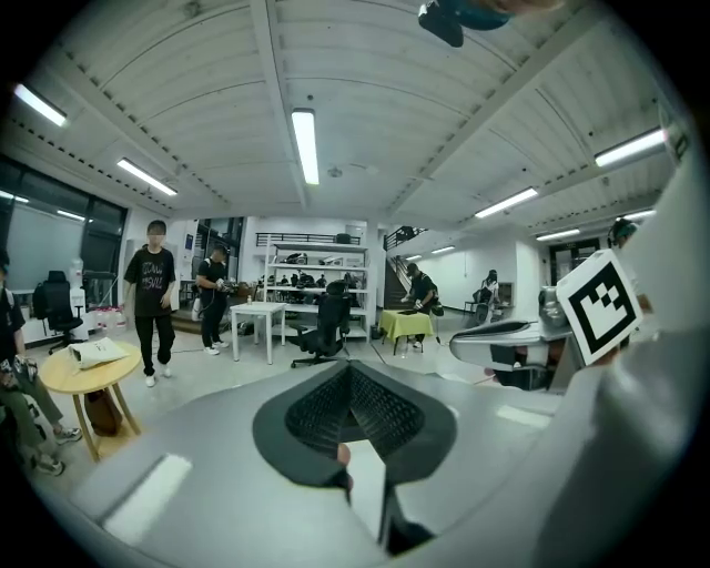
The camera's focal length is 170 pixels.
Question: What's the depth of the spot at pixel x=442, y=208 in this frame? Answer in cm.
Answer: 326.6

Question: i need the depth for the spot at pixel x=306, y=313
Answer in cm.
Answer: 372.7

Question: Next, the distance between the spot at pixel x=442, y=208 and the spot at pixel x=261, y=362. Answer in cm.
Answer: 443.8

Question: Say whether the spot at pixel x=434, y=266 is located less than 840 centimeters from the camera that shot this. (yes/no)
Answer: yes

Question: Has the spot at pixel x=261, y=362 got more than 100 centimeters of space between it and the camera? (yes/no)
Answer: yes

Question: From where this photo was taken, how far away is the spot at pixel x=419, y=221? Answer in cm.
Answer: 381.2

